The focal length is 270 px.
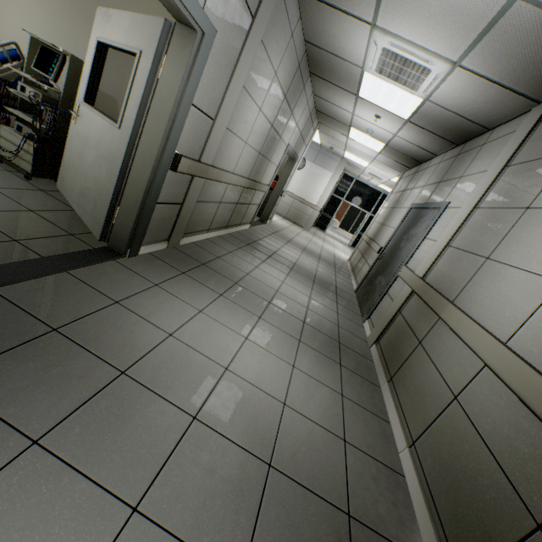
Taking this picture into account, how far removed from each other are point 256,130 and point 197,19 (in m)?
2.18

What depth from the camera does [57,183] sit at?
11.3 ft

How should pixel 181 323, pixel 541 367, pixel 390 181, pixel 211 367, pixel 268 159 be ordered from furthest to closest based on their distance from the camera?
pixel 390 181
pixel 268 159
pixel 181 323
pixel 211 367
pixel 541 367

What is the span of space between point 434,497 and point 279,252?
15.8 ft

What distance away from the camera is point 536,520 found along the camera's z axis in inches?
45.6

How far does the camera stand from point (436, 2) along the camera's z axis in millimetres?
2352

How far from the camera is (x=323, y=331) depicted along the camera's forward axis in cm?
346

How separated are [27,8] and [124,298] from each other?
4.46m

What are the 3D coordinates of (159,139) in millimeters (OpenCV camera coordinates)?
(-979, -1158, 2383)

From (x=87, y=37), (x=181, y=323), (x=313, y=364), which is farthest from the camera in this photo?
(x=87, y=37)

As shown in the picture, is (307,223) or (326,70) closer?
(326,70)

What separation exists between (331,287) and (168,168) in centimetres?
391

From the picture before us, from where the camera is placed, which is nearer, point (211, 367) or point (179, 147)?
point (211, 367)

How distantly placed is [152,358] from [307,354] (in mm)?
1551

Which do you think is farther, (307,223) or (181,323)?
(307,223)

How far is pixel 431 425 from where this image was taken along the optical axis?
198 centimetres

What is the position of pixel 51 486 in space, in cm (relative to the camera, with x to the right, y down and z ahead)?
(-84, 82, 104)

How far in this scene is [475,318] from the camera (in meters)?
2.14

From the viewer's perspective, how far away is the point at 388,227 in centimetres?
652

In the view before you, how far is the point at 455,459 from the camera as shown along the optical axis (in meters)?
1.66

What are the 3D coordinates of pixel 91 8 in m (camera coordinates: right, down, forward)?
(-2.27, -3.31, 3.42)

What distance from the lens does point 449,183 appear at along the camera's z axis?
4.25 meters

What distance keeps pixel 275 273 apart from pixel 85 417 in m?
3.55
